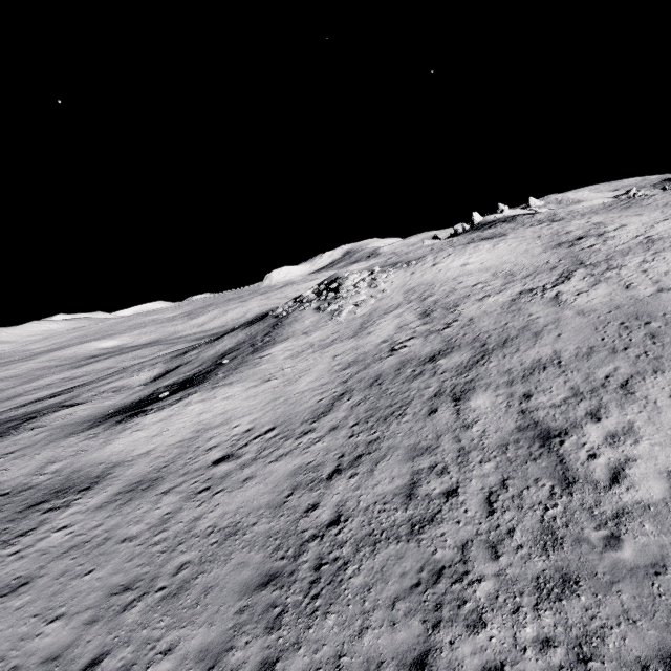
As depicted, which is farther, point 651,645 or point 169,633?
point 169,633

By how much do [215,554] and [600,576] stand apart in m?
9.20

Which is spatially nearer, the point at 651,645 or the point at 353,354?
the point at 651,645

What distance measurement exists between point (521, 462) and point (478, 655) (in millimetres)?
5186

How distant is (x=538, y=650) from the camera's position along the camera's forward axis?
5.68 m

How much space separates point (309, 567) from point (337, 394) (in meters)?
9.05

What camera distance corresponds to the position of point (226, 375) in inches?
953

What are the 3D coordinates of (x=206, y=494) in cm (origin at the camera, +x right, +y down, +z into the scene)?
(-478, 586, 1238)

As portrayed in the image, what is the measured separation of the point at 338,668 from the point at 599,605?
192 inches

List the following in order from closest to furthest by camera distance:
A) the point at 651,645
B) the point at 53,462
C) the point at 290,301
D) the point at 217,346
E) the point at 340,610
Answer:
the point at 651,645
the point at 340,610
the point at 53,462
the point at 217,346
the point at 290,301

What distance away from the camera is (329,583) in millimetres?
7793

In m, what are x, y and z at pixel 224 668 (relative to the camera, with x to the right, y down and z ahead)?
(-2.18, 6.57, 6.62)

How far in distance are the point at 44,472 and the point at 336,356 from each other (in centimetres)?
1655

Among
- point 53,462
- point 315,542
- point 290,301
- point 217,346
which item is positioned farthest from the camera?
point 290,301

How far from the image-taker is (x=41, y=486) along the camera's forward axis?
15.8 metres

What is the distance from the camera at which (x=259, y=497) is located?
11.4m

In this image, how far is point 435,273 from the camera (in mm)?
30266

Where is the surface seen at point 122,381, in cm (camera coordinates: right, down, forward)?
(-2377, 508, 3738)

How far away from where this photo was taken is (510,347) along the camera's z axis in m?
16.0

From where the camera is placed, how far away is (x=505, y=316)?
19.3m

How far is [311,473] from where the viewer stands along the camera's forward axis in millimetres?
11867

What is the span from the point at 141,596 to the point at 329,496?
5498 millimetres

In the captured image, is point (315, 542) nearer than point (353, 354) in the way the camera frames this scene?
Yes
